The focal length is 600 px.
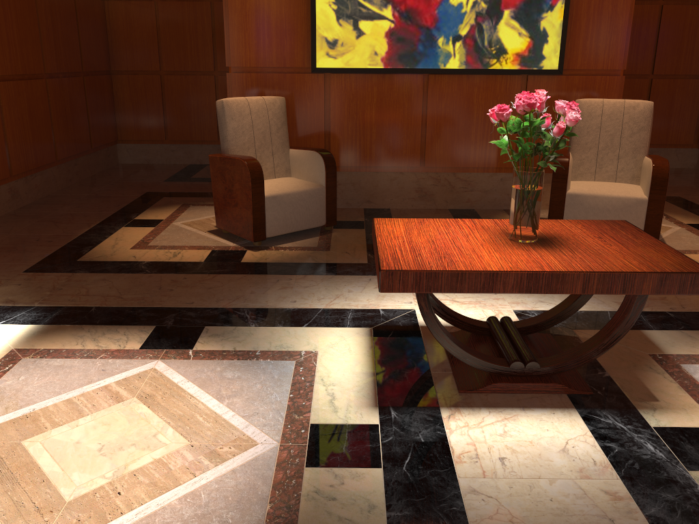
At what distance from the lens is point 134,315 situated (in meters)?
3.02

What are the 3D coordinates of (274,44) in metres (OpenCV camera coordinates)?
(-0.60, -1.54, 4.82)

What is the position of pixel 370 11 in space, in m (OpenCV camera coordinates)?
(0.16, -1.76, 4.68)

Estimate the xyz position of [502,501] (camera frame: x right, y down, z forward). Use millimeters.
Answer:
(445, 769, 1765)

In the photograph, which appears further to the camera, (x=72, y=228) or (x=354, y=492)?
(x=72, y=228)

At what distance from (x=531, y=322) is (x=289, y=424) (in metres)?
1.22

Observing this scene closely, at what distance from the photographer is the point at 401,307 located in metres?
3.14

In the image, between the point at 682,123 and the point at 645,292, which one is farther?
the point at 682,123

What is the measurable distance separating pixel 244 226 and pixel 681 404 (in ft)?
9.18

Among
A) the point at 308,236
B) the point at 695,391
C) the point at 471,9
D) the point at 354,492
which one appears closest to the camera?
the point at 354,492

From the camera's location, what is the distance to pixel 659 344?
9.01 ft

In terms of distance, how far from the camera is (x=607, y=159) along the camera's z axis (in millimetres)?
4474

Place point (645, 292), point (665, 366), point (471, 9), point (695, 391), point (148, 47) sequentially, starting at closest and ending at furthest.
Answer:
point (645, 292)
point (695, 391)
point (665, 366)
point (471, 9)
point (148, 47)

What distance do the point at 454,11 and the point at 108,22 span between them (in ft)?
13.8

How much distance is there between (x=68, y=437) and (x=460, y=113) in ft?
12.6

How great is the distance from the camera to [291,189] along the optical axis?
4.23 metres

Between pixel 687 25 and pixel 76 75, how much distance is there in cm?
667

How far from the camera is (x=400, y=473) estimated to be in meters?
1.88

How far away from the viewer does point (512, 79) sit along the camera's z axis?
16.0ft

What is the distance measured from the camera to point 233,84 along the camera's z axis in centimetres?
491

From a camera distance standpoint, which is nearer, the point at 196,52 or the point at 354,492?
the point at 354,492

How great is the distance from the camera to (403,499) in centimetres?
177

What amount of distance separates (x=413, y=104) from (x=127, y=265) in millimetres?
2578
